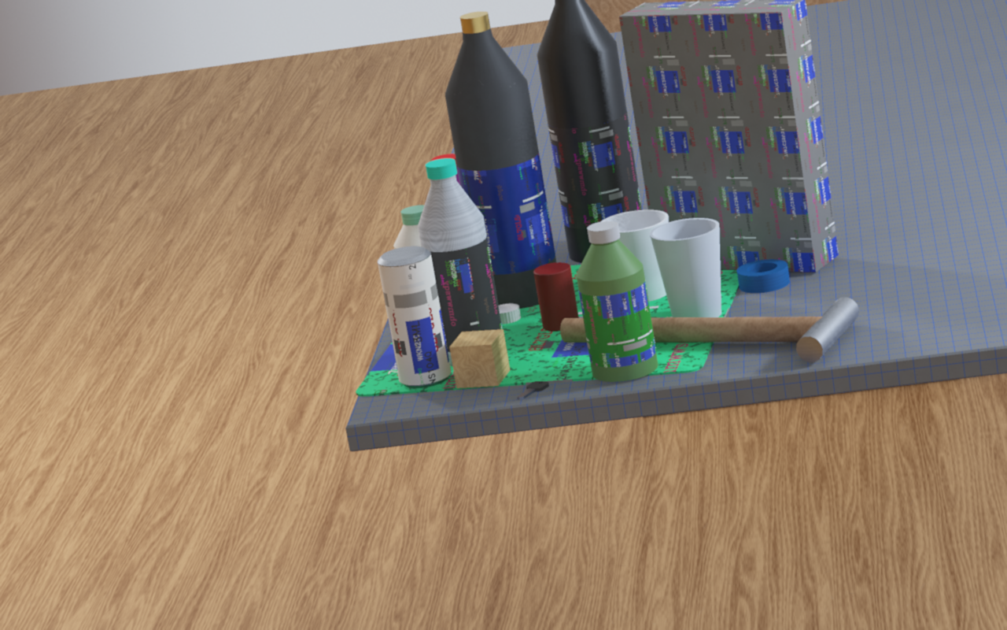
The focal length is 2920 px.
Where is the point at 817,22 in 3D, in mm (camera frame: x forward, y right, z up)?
(4131, 445, 414)

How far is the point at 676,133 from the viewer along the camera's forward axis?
10.093 feet

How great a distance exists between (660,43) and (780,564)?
1.156 meters

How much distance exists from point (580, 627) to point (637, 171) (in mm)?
698

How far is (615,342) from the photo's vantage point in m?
2.811

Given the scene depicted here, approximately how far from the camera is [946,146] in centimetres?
342.9

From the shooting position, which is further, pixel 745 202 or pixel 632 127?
pixel 632 127

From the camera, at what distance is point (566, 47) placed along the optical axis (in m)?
3.139

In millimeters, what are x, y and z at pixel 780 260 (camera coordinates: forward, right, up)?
(3051, 289, 57)

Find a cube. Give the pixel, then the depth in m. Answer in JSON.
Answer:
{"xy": [479, 358], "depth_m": 2.864}

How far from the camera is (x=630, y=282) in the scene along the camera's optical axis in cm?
279.8

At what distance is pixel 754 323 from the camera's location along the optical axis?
285.3 cm

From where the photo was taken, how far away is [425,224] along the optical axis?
2.910m

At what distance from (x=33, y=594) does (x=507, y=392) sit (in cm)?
167.0

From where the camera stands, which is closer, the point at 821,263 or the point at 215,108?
the point at 821,263

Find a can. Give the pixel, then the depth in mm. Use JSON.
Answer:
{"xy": [414, 316], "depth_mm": 2872}

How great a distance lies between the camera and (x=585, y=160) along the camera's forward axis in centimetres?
317.1

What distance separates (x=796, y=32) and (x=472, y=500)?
156.6cm
